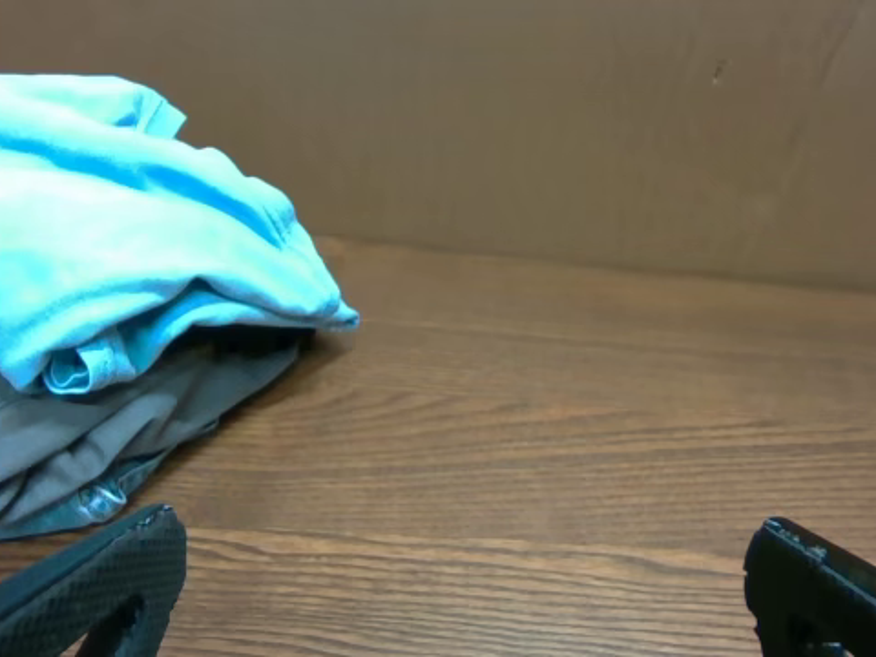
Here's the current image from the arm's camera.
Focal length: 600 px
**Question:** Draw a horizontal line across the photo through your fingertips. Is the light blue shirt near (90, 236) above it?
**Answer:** Yes.

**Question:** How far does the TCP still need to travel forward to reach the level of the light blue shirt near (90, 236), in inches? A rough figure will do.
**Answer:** 7 in forward.

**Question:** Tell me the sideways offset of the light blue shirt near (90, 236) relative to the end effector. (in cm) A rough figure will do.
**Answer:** About 16 cm to the left, I think.

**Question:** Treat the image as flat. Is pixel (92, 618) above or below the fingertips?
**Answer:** In the image, pixel (92, 618) is below the fingertips.

